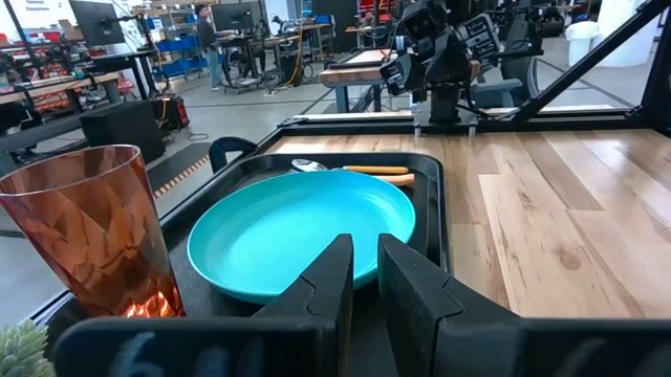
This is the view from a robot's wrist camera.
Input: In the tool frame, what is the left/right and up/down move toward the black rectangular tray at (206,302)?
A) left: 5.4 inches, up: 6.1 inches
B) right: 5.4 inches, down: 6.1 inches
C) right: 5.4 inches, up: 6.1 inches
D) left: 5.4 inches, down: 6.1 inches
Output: D
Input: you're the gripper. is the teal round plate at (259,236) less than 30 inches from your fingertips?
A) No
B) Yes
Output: B
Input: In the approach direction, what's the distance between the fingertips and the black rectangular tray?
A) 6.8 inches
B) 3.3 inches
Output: A
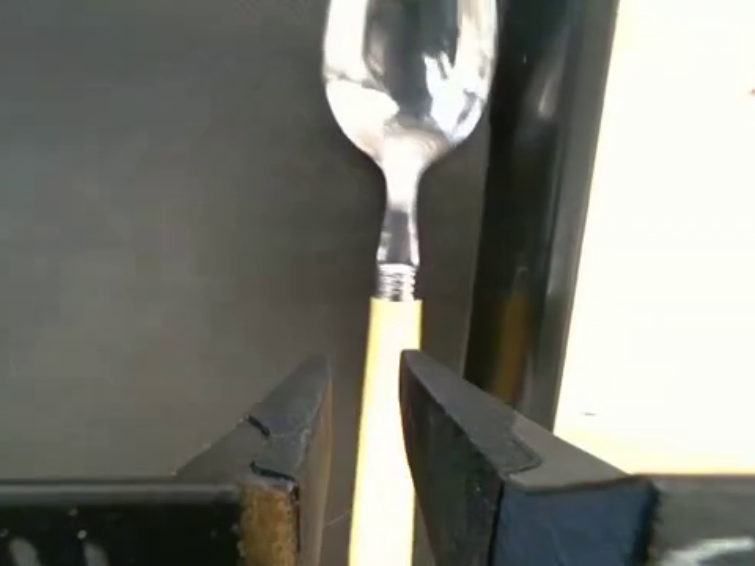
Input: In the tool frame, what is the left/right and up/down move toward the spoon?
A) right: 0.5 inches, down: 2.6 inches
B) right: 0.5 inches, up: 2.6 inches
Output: B
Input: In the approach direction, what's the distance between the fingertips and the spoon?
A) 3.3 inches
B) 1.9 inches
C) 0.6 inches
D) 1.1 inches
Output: B
